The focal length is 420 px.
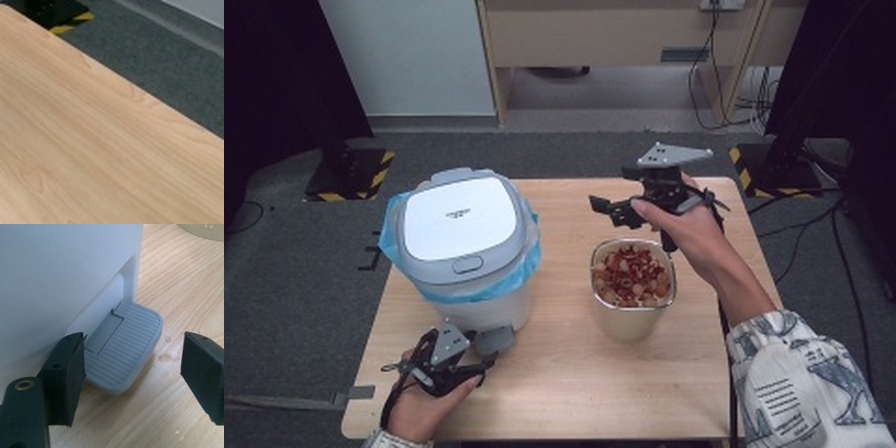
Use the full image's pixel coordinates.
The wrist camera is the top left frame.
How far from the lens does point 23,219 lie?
373 mm

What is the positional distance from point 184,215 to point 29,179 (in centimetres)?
14.4

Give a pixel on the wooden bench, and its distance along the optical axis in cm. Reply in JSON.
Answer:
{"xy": [75, 156], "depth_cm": 43.3}

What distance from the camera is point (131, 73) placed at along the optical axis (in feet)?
4.979

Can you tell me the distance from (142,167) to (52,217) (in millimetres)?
107

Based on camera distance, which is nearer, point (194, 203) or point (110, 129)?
point (194, 203)

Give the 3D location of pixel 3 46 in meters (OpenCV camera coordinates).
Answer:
(-0.148, -0.088, 0.548)

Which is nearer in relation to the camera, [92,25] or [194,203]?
[194,203]

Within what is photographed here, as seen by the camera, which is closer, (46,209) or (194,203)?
(46,209)

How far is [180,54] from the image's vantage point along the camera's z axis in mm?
1628

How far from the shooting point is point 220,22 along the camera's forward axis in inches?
64.56

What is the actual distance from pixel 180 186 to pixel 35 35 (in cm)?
28.8

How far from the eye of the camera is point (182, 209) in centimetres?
40.6

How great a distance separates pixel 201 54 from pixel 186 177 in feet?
4.148

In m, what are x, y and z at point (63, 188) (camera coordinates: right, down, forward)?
(-0.047, 0.072, 0.402)

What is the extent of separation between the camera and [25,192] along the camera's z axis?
0.393 meters

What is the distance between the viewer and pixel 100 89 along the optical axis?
0.509 m

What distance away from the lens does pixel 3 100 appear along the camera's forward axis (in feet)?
1.563
